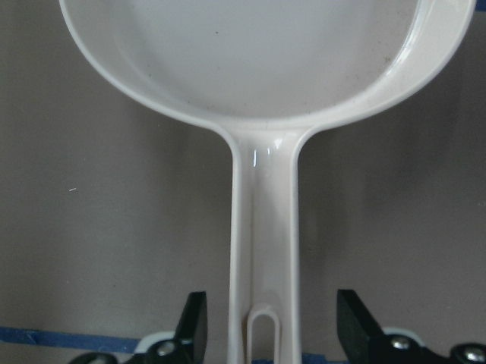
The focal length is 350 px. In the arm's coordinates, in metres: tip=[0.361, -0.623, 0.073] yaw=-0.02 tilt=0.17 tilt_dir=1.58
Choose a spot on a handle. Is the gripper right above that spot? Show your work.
Handle: pixel (263, 276)
Where the gripper would land: (269, 305)
Offset right in the image: about -0.002 m
Offset up in the image: about 0.013 m
Image right, in the arm's axes = (cos(yaw), sin(yaw)) = (cos(-0.02), sin(-0.02)) = (1.000, -0.020)
Image up, in the arm's axes = (-sin(yaw), cos(yaw)) = (0.020, 1.000)
Move = offset right * image right + offset up * image up = -0.002 * (1.000, -0.020) + 0.013 * (0.020, 1.000) = (-0.002, 0.013) m
Target = tip + move = (0.361, -0.623) + (-0.002, 0.013) = (0.359, -0.610) m
Length of the move = sqrt((-0.002)^2 + 0.013^2) = 0.013 m
Lined up (within 0.02 m)? 0.013 < 0.02, so yes
